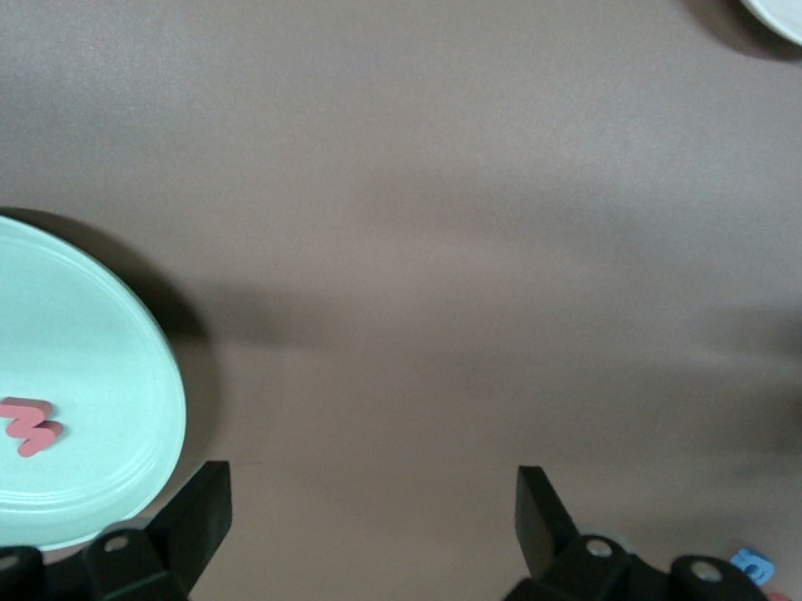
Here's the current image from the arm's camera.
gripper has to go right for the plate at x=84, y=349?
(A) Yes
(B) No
(B) No
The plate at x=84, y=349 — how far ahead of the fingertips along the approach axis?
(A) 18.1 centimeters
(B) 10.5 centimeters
(B) 10.5 centimeters
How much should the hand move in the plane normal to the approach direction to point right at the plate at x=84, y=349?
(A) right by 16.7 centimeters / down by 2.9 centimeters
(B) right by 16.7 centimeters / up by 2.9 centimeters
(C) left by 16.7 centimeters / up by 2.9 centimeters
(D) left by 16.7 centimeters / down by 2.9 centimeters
(C) left by 16.7 centimeters / up by 2.9 centimeters
